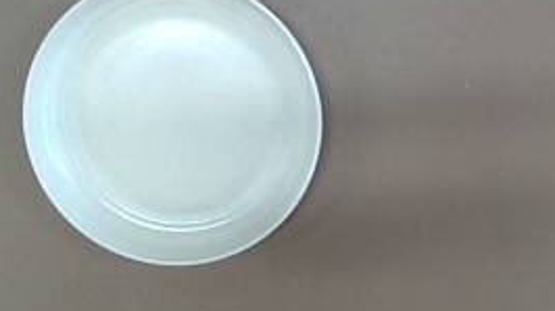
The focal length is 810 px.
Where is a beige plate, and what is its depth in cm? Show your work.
Pixel: (172, 122)
Edge pixels: (23, 120), (322, 120)
Size in pixels = 322 - 23 = 299 px
Physical size ~ 19.8 cm
Depth = focal length * physical size / size in pixels = 810 * 19.8 / 299 = 53.6 cm
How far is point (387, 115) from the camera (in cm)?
55.9
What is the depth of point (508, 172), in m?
0.57
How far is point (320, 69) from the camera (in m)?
0.55
